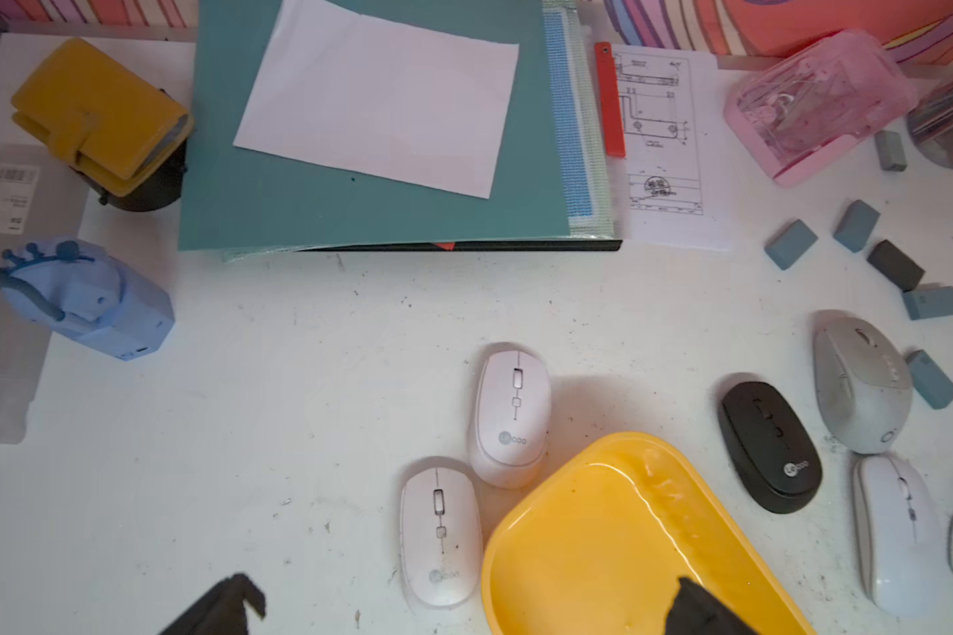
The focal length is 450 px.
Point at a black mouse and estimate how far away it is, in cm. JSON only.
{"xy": [766, 438], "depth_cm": 35.3}
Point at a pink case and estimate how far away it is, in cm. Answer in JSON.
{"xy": [836, 92], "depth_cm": 45.0}
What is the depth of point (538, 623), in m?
0.328
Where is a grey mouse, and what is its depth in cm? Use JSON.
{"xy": [863, 374], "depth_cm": 36.5}
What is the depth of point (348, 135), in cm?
36.5
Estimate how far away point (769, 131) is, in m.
0.431
